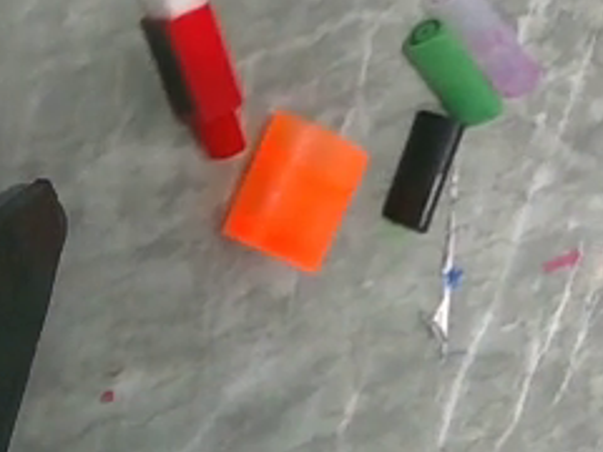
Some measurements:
the orange cap seen at (307,172) aperture needed: 25 millimetres
the orange cap seen at (307,172) depth estimate: 221 millimetres
the black cap seen at (435,134) to the orange cap seen at (307,172) straight line: 45 millimetres
the black cap seen at (435,134) distance from viewpoint: 253 millimetres
